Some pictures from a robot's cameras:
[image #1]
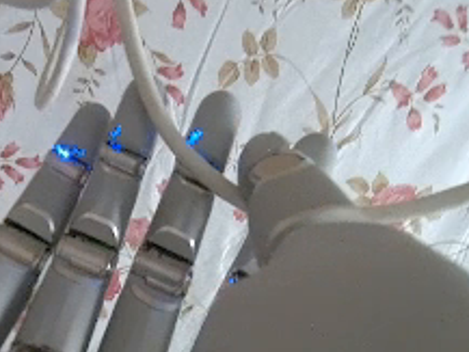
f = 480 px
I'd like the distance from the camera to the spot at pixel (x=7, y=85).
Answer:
45.4 cm
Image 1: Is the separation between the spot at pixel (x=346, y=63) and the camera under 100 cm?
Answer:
Yep
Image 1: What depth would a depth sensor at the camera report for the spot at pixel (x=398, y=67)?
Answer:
56.3 cm
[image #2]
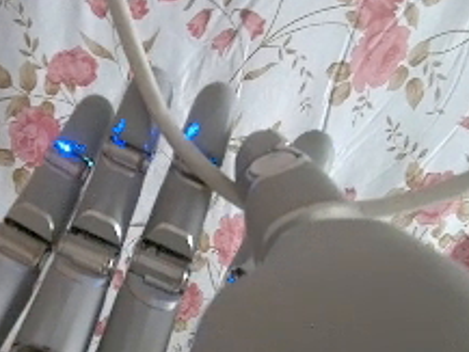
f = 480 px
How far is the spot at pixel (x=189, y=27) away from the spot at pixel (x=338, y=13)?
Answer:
13.7 cm
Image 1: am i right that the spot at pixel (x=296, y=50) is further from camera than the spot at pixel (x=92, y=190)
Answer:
Yep
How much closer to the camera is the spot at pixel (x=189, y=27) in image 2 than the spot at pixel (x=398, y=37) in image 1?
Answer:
11.0 cm
